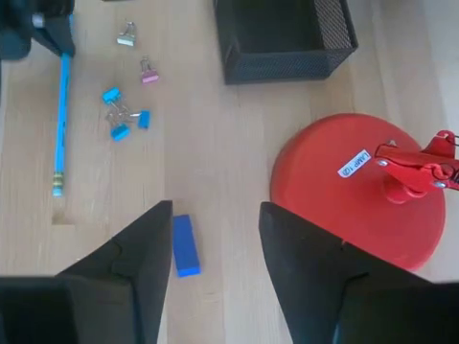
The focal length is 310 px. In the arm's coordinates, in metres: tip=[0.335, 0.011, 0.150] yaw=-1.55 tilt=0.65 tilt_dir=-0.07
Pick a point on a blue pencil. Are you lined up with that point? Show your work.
Blue pencil: pixel (58, 134)
Spot straight below the gripper: (186, 245)
Offset right in the picture ≈ -0.113 m
Offset up in the picture ≈ 0.095 m
Picture right, in the arm's axes = (cos(yaw), sin(yaw)) = (cos(-1.55), sin(-1.55)) = (0.021, -1.000)
Picture up, in the arm's axes = (-sin(yaw), cos(yaw)) = (1.000, 0.021)
Move = offset right × picture right + offset up × picture up = -0.113 × (0.021, -1.000) + 0.095 × (1.000, 0.021) = (0.093, 0.115) m
Goal = tip + move = (0.335, 0.011) + (0.093, 0.115) = (0.428, 0.126) m
Distance to move = √(0.093² + 0.115²) = 0.148 m
Lined up (within 0.02 m)? 0.148 ≥ 0.02, so no
